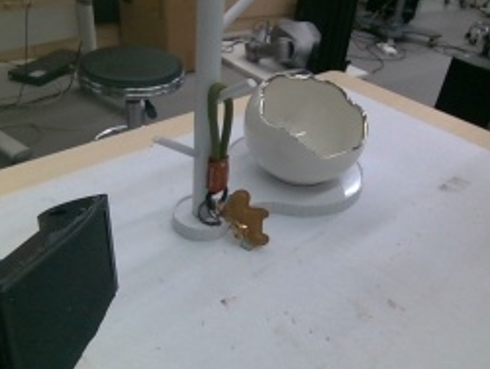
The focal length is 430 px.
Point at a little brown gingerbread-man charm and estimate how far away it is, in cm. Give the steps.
Position in the image: (245, 216)
Edges: (227, 200), (267, 240)
Size in the image = sqrt((267 - 227)^2 + (240 - 200)^2) = 57 px
Real size: about 5.4 cm
Depth = focal length * real size / size in the image = 430 * 5.4 / 57 = 40.7 cm
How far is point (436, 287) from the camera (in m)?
0.391
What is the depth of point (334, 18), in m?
1.534
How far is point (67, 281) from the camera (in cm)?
7.1
